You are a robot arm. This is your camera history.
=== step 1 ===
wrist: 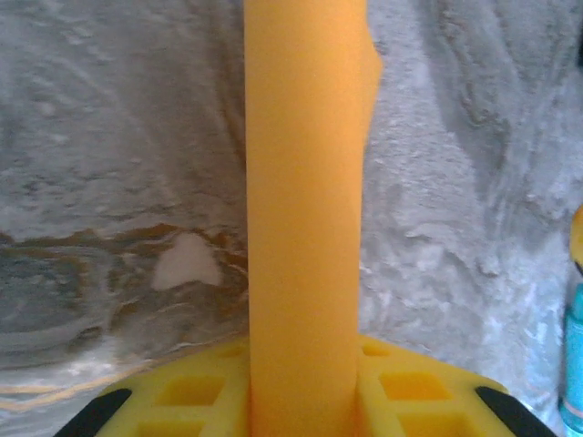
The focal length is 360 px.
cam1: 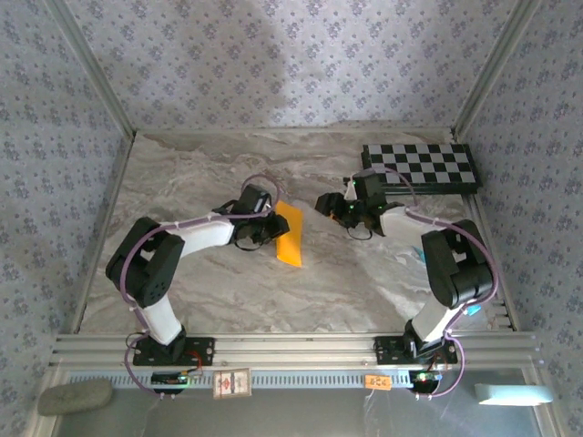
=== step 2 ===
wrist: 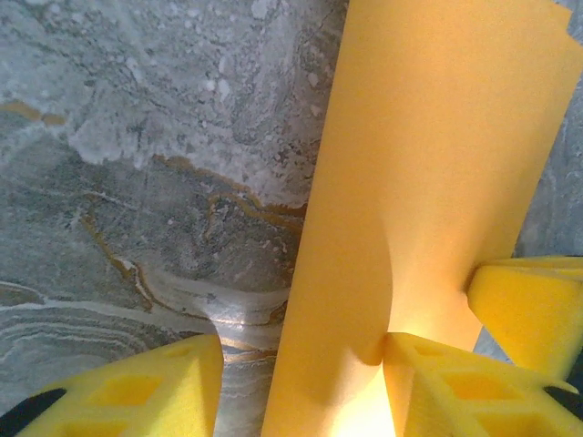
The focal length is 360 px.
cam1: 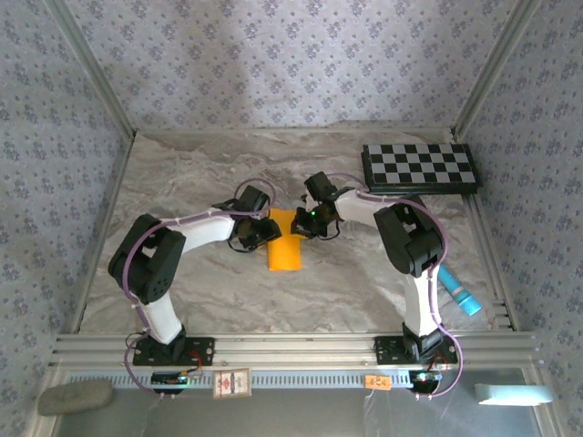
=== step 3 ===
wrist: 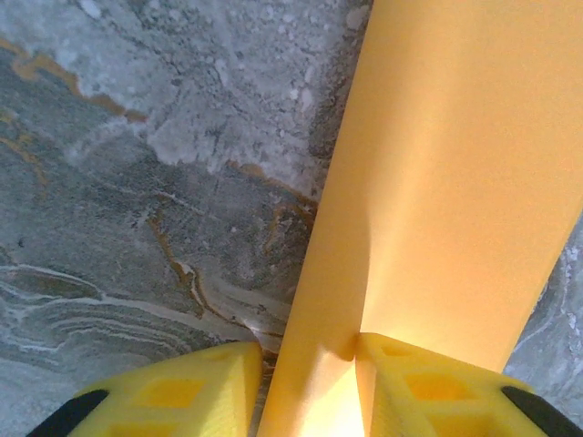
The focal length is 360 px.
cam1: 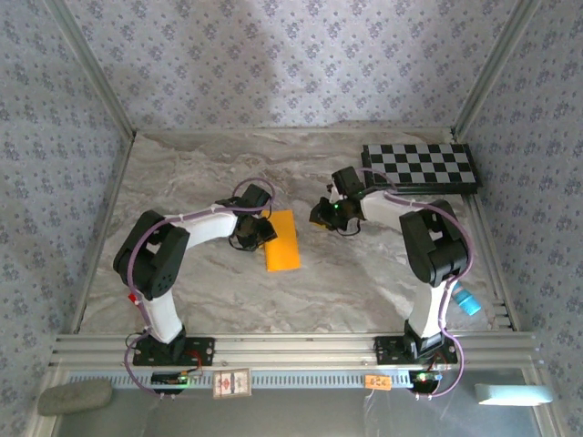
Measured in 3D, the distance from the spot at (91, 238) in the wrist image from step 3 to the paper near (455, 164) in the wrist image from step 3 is 8 centimetres.
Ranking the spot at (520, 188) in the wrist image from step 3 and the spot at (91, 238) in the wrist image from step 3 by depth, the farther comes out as the spot at (520, 188) in the wrist image from step 3.
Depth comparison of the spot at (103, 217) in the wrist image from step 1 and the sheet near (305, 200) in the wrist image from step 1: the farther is the spot at (103, 217) in the wrist image from step 1.
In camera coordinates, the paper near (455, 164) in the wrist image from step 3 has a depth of 9 centimetres.
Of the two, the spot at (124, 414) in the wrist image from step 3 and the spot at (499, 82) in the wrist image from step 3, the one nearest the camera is the spot at (124, 414) in the wrist image from step 3.
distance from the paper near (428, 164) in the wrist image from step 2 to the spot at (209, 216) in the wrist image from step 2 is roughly 6 centimetres
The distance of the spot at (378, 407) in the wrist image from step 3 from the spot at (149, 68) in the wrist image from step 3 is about 7 centimetres.
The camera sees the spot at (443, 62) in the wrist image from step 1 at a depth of 17 centimetres.
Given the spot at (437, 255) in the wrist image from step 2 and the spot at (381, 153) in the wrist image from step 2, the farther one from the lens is the spot at (437, 255) in the wrist image from step 2.
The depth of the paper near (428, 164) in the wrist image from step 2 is 9 centimetres.
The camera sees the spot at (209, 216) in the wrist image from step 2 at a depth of 8 centimetres.
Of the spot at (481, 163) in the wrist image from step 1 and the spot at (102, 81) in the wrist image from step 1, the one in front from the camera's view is the spot at (102, 81) in the wrist image from step 1.
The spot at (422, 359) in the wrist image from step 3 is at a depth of 7 centimetres.
